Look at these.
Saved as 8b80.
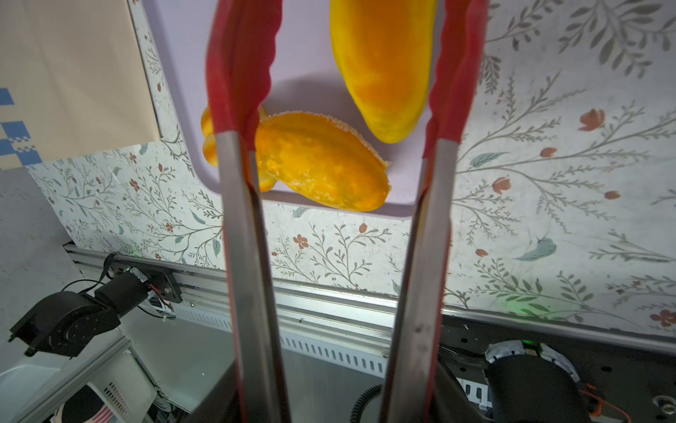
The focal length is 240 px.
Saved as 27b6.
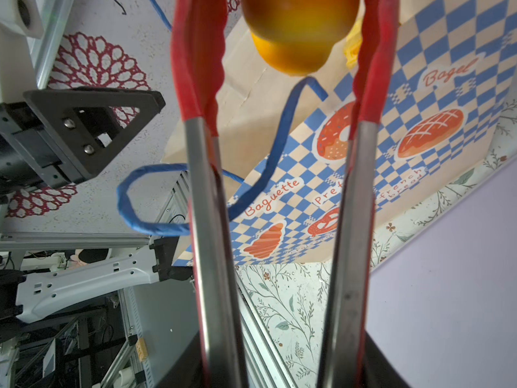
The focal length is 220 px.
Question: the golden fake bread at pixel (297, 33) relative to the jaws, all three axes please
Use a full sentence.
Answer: The arm brings its fingertips to the golden fake bread at pixel (297, 33) by translating the gripper 0.7 cm to the right, 10.0 cm up and 4.3 cm forward.

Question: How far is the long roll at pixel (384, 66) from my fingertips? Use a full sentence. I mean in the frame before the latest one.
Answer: Measured at the fingertips, my distance to the long roll at pixel (384, 66) is 13.4 cm.

